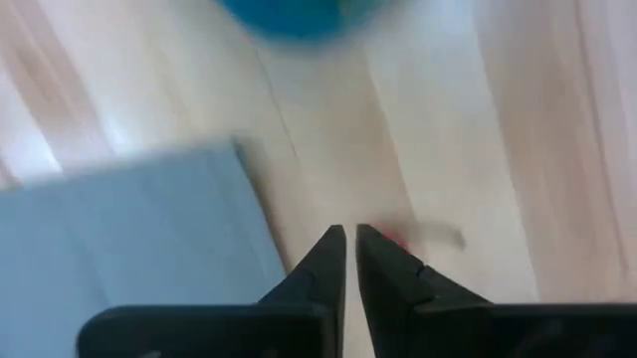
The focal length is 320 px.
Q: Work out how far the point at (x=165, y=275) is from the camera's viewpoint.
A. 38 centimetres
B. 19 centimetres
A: B
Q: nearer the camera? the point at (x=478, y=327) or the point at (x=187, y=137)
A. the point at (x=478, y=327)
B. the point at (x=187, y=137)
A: A
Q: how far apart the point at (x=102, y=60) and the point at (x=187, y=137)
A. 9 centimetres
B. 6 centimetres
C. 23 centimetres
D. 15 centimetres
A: B
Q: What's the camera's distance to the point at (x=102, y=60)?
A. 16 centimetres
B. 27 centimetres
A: A
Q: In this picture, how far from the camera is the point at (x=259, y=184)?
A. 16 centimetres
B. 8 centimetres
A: A
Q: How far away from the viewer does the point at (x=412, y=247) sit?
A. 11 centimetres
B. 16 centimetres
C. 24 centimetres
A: B
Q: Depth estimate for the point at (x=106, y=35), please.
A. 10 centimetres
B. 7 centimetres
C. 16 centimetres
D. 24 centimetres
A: C
